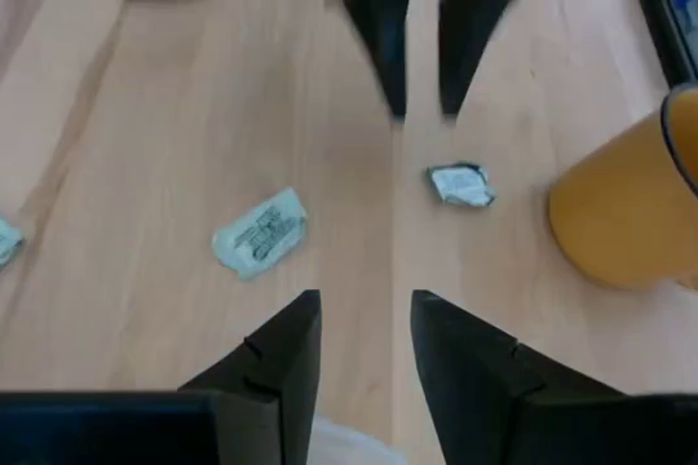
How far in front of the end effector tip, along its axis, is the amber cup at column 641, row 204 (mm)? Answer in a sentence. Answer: Along the tool axis, the amber cup at column 641, row 204 sits beyond the tool tip by 131 mm.
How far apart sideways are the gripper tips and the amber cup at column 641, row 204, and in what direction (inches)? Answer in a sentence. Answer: Measured left/right from the fingertips, the amber cup at column 641, row 204 sits 6.7 in to the right.
